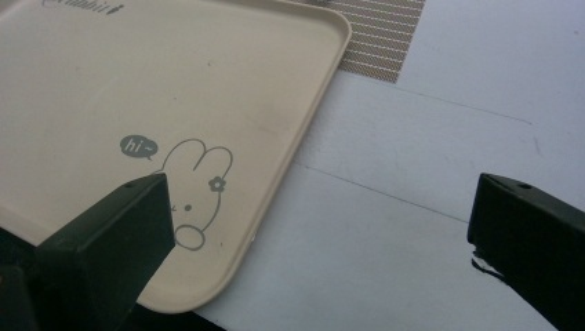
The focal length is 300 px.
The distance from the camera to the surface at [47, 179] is twenty-one centimetres.
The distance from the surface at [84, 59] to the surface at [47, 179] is thirteen centimetres.
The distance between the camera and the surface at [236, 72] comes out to twenty-five centimetres.
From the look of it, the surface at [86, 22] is thirty-one centimetres from the camera.
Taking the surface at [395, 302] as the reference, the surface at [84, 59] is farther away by twelve centimetres.
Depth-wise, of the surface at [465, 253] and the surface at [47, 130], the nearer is the surface at [465, 253].
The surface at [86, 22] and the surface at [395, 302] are thirty-eight centimetres apart.
